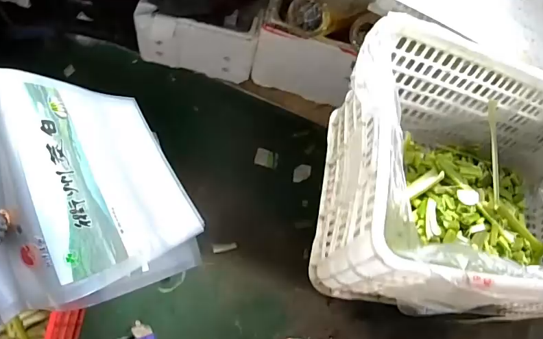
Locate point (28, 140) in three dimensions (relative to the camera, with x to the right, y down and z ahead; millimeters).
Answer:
(-194, -22, 297)

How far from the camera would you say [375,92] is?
57.7 centimetres

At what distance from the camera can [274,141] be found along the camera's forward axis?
4.855ft

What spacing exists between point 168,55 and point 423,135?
0.752 metres

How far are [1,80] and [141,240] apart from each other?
19.9cm

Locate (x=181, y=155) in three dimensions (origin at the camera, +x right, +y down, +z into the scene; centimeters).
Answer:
(-31.0, -4.8, 144.0)

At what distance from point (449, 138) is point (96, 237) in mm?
809

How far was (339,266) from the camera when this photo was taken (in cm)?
63.8

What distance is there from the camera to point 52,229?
0.291 metres

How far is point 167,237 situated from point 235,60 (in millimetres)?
834

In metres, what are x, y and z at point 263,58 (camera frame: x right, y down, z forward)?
(-0.021, -0.317, 1.176)

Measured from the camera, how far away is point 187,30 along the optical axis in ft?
3.514

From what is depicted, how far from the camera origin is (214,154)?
145.9cm

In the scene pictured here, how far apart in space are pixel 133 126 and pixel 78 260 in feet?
0.781

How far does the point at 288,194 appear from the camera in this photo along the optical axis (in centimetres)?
143.8

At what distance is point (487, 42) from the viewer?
0.767 meters

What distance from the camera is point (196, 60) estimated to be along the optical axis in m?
1.195
